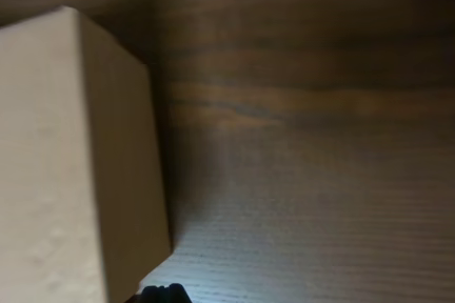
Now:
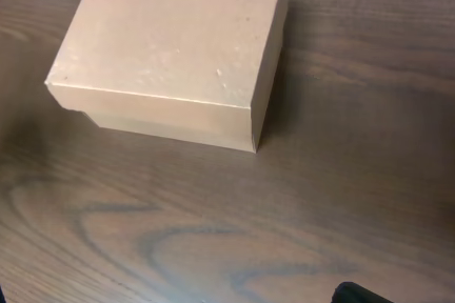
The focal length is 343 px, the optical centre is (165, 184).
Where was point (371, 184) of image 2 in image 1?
[320, 283]
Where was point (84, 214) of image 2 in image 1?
out of view
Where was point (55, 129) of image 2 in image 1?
out of view
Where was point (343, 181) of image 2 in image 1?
[282, 284]
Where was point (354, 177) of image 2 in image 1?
[295, 275]
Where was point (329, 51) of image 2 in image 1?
[218, 75]
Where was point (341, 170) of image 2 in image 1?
[276, 268]
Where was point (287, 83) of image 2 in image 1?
[171, 143]
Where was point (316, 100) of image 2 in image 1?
[218, 164]
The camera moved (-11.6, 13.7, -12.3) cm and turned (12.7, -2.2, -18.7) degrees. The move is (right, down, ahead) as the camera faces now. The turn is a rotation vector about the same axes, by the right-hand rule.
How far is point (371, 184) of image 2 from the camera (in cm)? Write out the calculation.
Match in image 1: (320, 283)
Lens distortion: small
With the camera's turn undone = (320, 283) rotated by (-12.7, 2.2, 18.7) degrees = (296, 429)
Parallax in y = 429 - 184 = 245 px
Pixels from centre = 429 - 184 = 245 px
Depth = (focal length * move down - pixels from centre * move ahead) / parallax = (343 * 13.7 - 245 * (-12.3)) / 245 = (4699.1 - (-3013.5)) / 245 = 7712.6 / 245 = 31.5 cm
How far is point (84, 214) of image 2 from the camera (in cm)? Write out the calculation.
Match in image 1: out of view, so can't triangulate
Depth: about 39.4 cm
